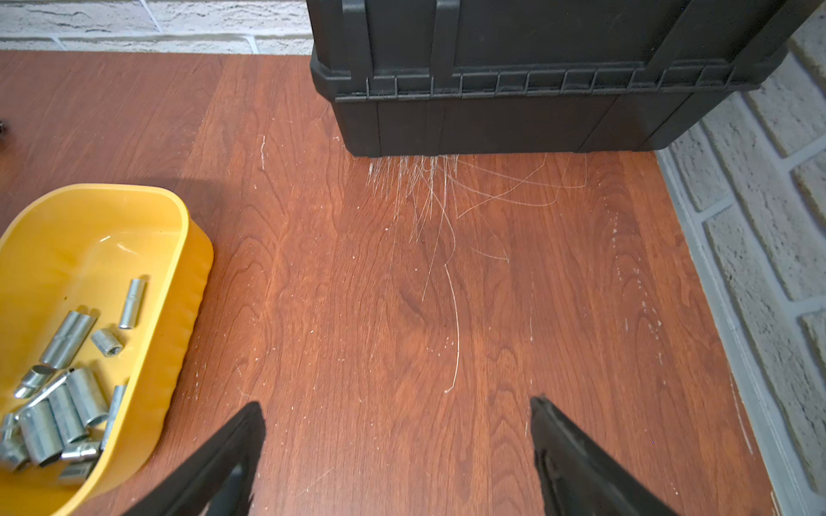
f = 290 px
Swinging the camera to the left, is the short socket located at (x=84, y=389) lost from view earlier or later than the middle of the current shot?
later
In the camera's view, shifting the gripper which way, left or right, would narrow the sideways gap to the short socket located at (x=84, y=389)?
left
